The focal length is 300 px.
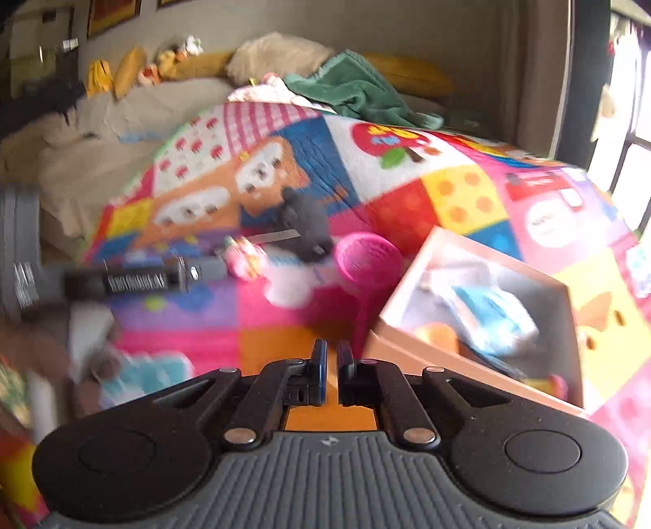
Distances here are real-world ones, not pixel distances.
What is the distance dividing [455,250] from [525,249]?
0.379 ft

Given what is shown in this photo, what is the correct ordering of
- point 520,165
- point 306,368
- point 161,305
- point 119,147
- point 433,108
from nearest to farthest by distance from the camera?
point 306,368
point 161,305
point 520,165
point 433,108
point 119,147

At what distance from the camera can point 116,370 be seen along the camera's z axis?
219 millimetres

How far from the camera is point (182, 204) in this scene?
0.522 metres

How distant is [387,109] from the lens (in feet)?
2.640

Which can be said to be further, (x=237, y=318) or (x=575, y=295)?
(x=575, y=295)

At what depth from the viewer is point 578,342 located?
21.8 cm

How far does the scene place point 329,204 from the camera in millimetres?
462

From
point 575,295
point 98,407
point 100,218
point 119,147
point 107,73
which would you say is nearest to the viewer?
point 98,407

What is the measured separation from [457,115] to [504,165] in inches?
19.43

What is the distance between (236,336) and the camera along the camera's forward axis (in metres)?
0.280

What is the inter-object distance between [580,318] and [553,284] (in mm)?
99

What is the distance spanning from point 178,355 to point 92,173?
1.095 m

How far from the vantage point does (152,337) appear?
0.258m

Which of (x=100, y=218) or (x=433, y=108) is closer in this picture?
(x=100, y=218)

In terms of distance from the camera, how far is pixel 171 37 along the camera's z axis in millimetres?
1055

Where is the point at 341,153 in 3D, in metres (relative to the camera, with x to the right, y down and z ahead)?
(0.020, -0.190, 0.450)

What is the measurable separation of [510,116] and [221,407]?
895 mm

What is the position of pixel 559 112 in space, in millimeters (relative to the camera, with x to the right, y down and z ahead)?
(523, -367, 465)

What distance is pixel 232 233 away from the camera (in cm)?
42.3

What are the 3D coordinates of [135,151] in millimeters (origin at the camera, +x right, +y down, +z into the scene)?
(-840, -532, 1044)

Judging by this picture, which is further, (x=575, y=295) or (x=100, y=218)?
(x=100, y=218)

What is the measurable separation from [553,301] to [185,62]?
153.4cm
